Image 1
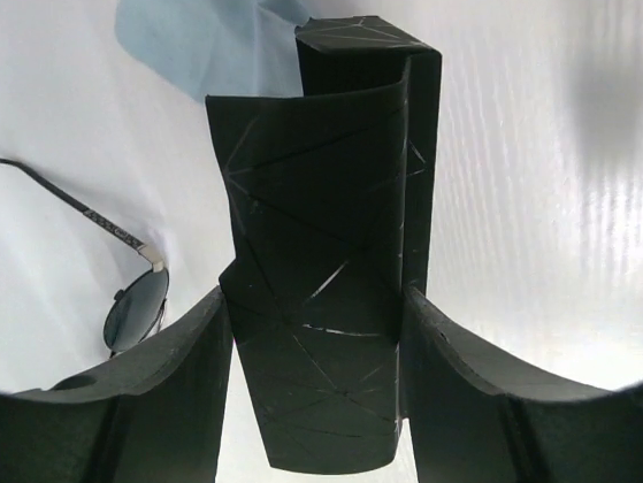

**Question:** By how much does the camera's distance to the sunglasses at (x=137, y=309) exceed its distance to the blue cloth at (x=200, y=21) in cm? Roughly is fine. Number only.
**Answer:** 5

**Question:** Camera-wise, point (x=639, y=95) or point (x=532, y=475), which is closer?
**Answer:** point (x=532, y=475)

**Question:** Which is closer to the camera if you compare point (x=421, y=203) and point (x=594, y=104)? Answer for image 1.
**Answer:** point (x=421, y=203)

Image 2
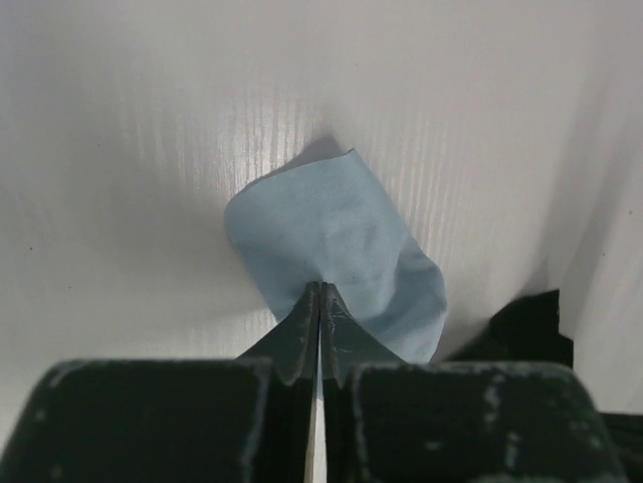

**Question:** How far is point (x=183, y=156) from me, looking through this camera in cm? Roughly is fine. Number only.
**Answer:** 11

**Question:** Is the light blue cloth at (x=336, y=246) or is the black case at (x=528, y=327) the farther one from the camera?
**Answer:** black case

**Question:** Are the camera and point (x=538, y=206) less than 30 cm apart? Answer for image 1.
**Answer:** yes

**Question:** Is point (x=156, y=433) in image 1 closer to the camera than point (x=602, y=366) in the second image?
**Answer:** yes

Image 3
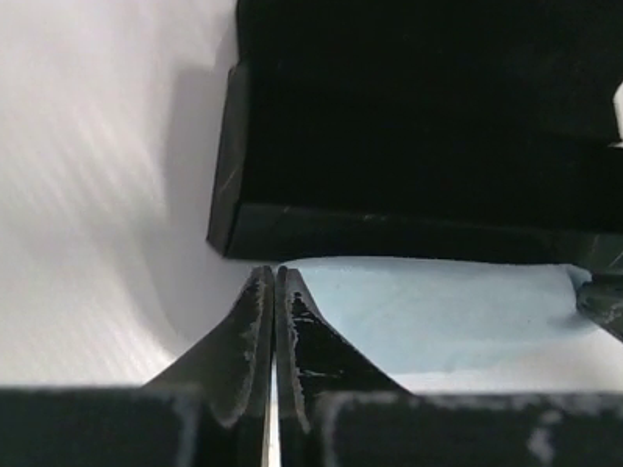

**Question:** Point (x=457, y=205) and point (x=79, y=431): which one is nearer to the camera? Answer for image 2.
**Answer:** point (x=79, y=431)

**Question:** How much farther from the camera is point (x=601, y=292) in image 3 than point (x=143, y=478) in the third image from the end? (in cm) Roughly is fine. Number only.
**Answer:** 14

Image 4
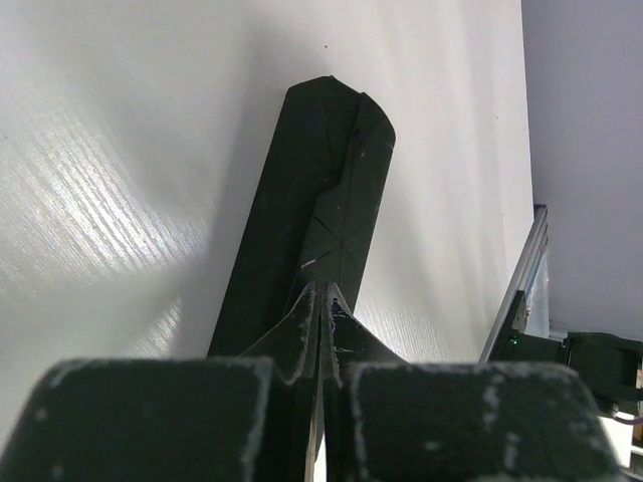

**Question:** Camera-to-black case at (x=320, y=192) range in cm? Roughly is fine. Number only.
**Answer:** 16

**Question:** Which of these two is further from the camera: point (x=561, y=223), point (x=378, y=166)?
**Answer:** point (x=561, y=223)

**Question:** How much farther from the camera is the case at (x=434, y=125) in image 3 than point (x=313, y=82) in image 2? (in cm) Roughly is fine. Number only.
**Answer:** 7

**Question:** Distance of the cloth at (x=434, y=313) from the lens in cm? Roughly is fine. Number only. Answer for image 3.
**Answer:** 19

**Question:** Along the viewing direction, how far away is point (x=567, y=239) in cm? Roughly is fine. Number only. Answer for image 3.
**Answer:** 21

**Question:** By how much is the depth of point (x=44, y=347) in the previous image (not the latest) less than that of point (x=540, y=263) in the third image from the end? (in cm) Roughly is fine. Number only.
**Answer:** 5

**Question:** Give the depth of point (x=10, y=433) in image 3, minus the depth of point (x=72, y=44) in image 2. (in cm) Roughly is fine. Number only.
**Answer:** -6

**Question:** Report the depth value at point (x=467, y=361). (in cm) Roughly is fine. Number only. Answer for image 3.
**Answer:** 21

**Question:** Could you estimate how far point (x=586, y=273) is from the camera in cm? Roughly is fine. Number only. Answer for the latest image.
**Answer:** 72

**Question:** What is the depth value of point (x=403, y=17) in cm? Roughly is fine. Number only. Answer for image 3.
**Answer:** 18

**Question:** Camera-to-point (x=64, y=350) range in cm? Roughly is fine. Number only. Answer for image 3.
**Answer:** 17

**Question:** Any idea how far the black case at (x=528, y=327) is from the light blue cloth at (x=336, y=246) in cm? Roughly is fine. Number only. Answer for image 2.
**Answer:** 16

